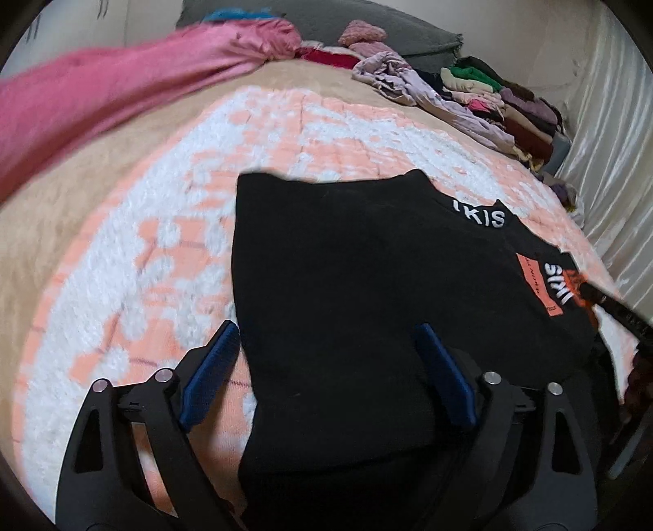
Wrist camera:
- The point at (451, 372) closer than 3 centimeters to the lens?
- No.
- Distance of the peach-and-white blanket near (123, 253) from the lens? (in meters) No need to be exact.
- 0.12 meters.
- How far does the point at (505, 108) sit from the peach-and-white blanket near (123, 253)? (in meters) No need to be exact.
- 1.97 meters.
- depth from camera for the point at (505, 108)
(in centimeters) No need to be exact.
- 114 centimeters.
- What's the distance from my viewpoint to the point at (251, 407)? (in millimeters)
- 91 millimeters.
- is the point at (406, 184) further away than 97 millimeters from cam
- Yes.
